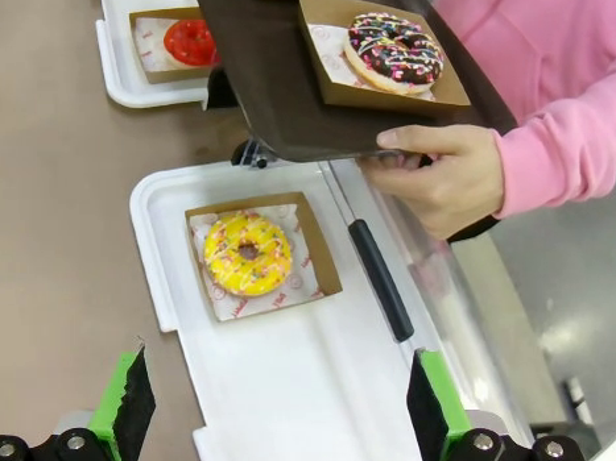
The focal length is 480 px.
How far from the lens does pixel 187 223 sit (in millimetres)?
501

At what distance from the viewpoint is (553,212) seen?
2184 mm

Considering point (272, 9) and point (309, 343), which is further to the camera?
point (309, 343)

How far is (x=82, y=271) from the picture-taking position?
462 millimetres

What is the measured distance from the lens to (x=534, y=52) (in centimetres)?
57.2

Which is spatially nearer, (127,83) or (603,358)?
(127,83)

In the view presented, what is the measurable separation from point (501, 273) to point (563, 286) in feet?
1.295

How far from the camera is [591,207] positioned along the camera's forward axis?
2.328 meters

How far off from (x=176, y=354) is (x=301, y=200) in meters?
0.225

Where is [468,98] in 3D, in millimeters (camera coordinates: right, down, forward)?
(168, -136, 464)

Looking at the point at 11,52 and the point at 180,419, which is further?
the point at 11,52

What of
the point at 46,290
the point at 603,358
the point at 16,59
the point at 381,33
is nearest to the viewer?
the point at 381,33

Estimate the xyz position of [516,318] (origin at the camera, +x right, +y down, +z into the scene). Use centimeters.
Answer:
(85.2, 35.3, 179.9)

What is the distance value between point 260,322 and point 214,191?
158 millimetres

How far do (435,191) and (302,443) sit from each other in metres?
0.277

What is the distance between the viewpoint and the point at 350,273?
555 mm

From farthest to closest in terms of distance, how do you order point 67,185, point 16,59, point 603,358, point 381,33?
point 603,358 → point 16,59 → point 67,185 → point 381,33

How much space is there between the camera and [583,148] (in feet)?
1.249

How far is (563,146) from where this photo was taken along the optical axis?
0.376m

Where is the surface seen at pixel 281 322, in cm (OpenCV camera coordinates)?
(-2.7, 9.8, 50.2)

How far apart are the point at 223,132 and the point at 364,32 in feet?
0.856

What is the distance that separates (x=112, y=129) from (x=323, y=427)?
0.430m

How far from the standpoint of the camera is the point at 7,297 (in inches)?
16.61
